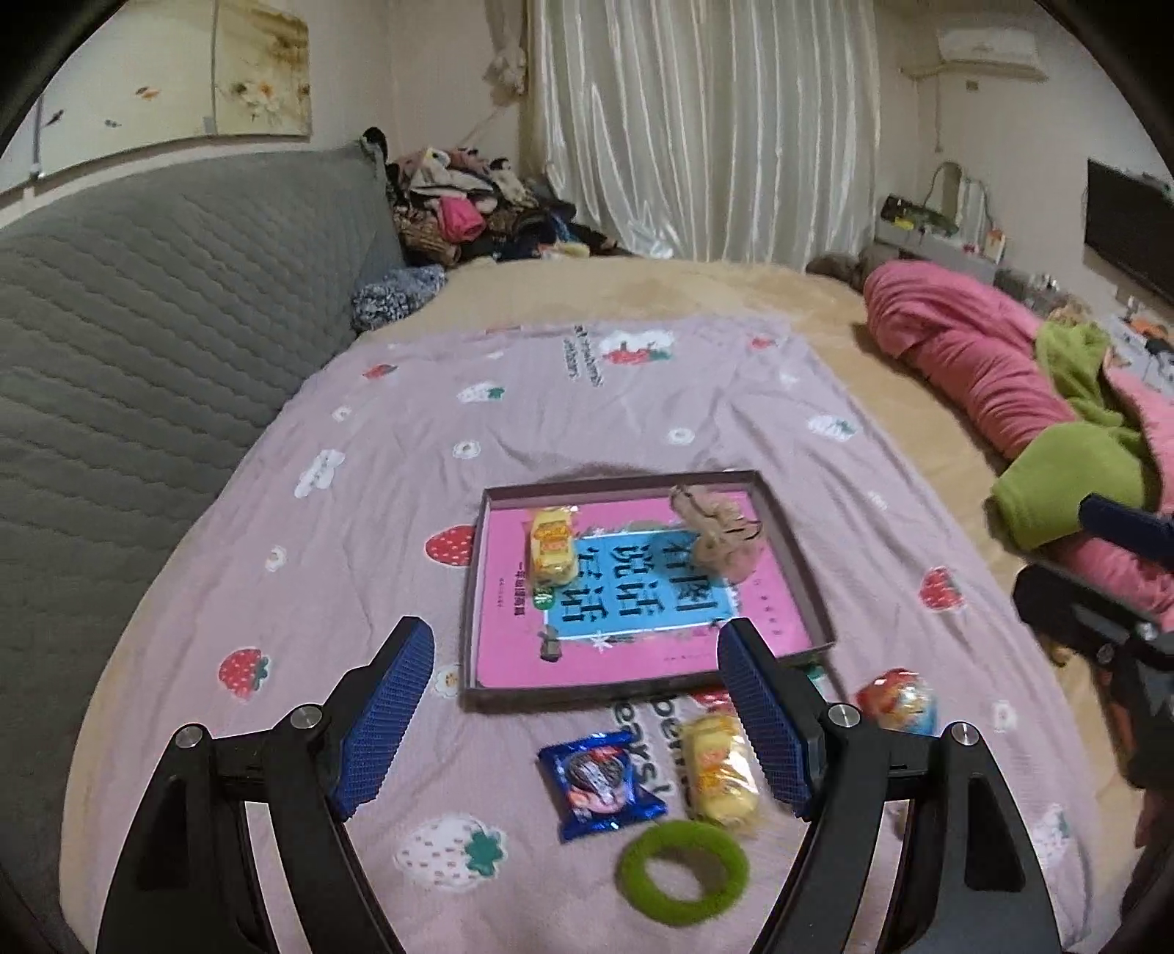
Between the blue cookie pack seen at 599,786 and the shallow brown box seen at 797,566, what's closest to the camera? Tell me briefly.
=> The blue cookie pack, by the look of it.
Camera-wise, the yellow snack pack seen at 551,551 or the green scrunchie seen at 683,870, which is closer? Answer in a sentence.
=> The green scrunchie is closest.
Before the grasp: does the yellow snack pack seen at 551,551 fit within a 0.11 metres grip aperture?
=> yes
